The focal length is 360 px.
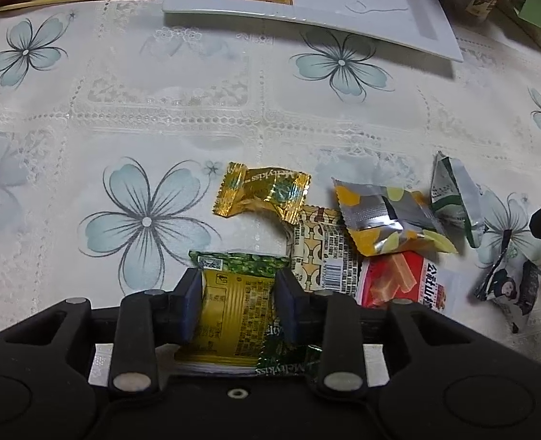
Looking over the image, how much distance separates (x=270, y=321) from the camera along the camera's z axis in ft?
0.54

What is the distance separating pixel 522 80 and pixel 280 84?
11.04 inches

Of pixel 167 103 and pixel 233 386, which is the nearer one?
pixel 233 386

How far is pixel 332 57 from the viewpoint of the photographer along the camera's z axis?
0.825ft

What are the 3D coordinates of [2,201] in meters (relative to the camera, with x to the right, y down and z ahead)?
(-0.170, -0.009, 0.181)

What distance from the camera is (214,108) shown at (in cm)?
22.2

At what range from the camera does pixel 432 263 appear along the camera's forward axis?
0.675 feet

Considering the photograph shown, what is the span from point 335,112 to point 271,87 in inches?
1.87

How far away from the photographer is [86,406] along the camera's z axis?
0.05 m

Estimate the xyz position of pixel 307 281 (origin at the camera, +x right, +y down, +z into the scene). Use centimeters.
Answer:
(1.9, 3.1, 17.9)

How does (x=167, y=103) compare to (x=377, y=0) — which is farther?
(x=377, y=0)

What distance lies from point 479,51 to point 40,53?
0.41 m

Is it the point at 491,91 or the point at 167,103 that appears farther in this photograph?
the point at 491,91

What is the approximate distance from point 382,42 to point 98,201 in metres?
0.26

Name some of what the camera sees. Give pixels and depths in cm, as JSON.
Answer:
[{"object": "yellow snack packet", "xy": [230, 312], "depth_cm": 16.2}]

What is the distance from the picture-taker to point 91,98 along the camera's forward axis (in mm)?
210

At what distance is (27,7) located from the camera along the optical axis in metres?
0.23

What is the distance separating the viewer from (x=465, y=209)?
0.19 meters
